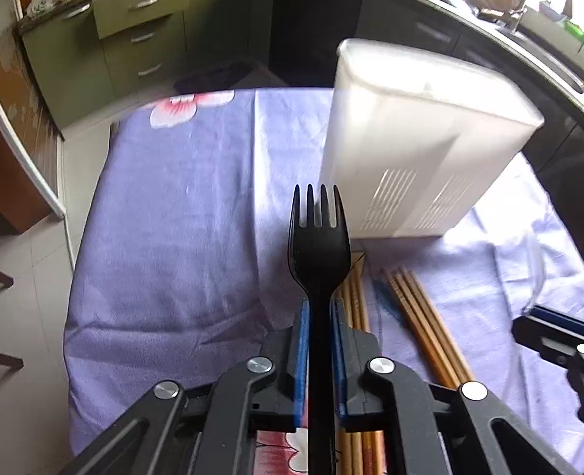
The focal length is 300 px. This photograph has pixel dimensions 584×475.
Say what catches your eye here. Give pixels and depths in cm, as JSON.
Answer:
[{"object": "black plastic fork", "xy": [319, 252], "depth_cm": 12.5}, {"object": "desk", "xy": [166, 257], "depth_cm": 24.9}]

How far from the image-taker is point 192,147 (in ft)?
1.048

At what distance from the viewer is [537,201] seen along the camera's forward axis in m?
0.317

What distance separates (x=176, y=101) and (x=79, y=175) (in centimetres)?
126.6

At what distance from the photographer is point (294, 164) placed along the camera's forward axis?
0.312 m

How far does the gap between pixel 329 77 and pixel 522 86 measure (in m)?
0.860

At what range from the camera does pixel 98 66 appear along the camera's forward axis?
3.731 feet

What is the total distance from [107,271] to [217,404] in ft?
0.758

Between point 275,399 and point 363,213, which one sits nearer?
point 275,399

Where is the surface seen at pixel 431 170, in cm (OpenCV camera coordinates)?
(9.4, -4.6, 18.4)

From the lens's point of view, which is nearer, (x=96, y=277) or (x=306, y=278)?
(x=306, y=278)

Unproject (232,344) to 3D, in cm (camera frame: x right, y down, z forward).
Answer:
(-4.7, 8.2, 21.5)

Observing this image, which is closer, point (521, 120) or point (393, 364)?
point (393, 364)

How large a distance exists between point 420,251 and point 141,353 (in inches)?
10.40

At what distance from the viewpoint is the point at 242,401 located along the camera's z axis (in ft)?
0.217

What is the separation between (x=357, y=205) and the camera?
0.219 metres

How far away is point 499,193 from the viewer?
1.033 feet

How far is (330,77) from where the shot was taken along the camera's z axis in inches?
46.54
